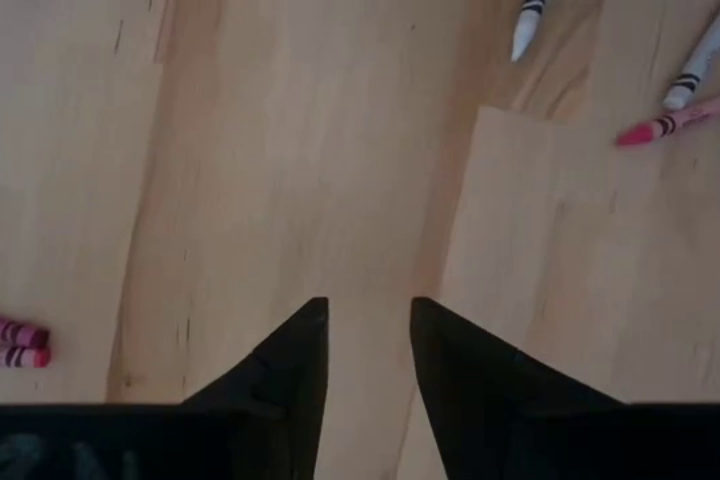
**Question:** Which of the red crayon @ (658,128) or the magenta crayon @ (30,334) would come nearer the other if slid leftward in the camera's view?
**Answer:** The red crayon.

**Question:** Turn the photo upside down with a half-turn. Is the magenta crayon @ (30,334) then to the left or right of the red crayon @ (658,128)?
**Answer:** Right.

